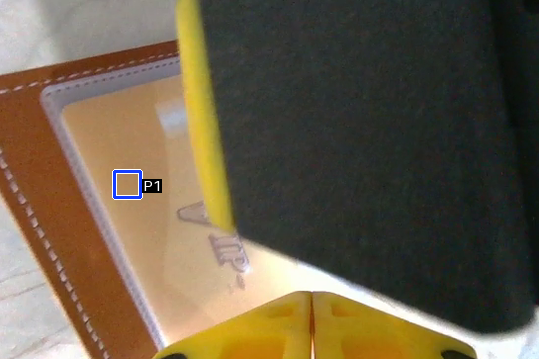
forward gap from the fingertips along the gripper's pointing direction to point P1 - 3.1 cm
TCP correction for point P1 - left by 5.4 cm, then up by 1.8 cm
